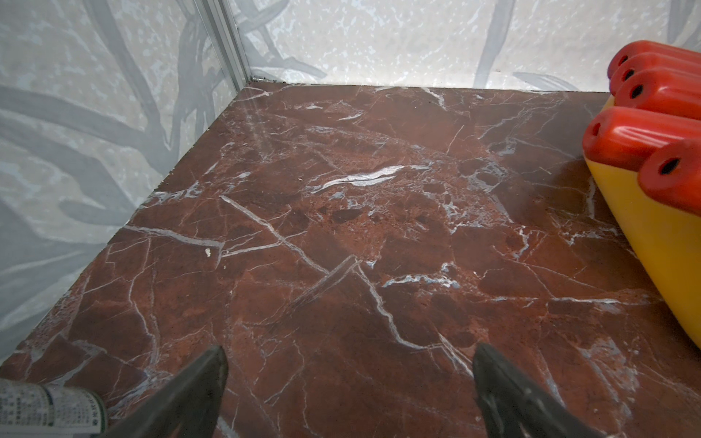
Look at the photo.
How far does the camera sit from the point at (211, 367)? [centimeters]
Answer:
8.6
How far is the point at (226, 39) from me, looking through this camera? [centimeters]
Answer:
37.1
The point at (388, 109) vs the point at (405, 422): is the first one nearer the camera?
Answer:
No.
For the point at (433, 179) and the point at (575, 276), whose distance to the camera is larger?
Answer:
point at (433, 179)
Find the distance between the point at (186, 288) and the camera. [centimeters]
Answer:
19.0
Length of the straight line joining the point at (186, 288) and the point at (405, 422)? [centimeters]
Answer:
17.5
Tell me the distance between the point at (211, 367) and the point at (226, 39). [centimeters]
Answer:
43.6
